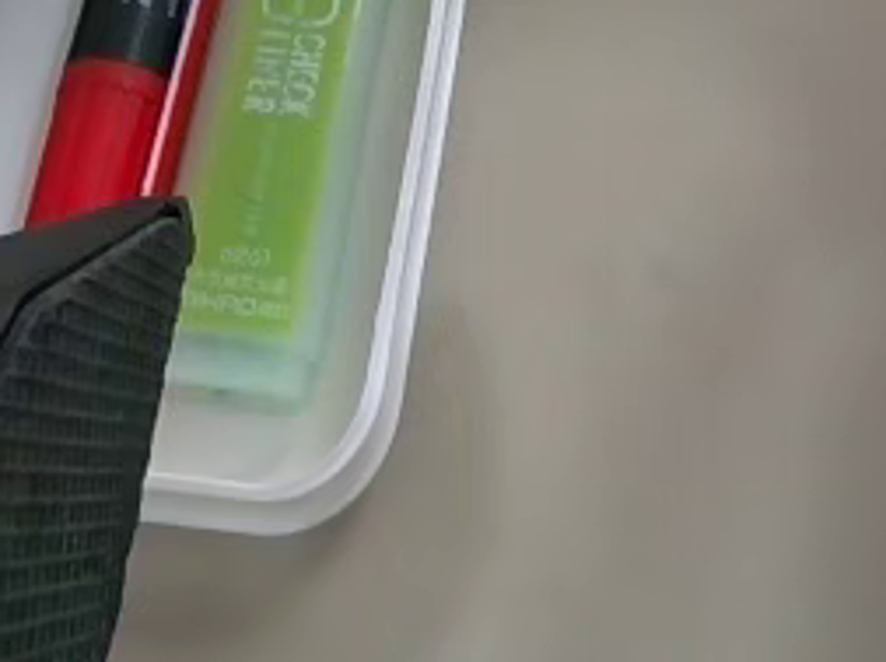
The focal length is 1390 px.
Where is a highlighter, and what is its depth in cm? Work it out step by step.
Pixel: (271, 169)
Edges: (212, 58), (370, 88)
Size in the image = sqrt((370 - 212)^2 + (88 - 58)^2) = 161 px
Actual size ≈ 2.6 cm
Depth = focal length * actual size / size in the image = 1390 * 2.6 / 161 = 22.4 cm
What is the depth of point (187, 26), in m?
0.220
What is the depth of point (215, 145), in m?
0.216
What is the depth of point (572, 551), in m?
0.201
